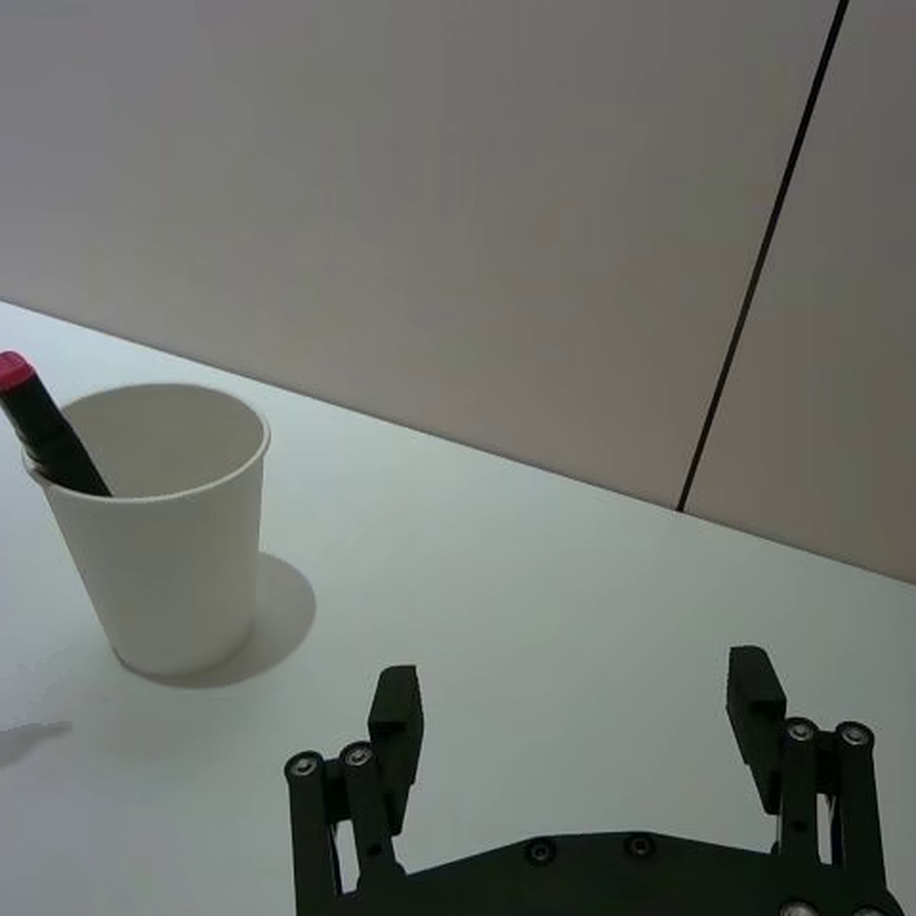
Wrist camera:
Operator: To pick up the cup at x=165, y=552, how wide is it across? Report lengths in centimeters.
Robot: 7.8 centimeters.
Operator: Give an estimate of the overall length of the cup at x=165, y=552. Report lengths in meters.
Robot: 0.131 meters.
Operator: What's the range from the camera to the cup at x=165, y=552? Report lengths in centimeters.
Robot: 28.8 centimeters.
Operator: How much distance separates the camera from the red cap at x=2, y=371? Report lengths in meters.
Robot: 0.242 meters.
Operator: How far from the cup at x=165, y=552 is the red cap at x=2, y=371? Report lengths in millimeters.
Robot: 85 millimeters.
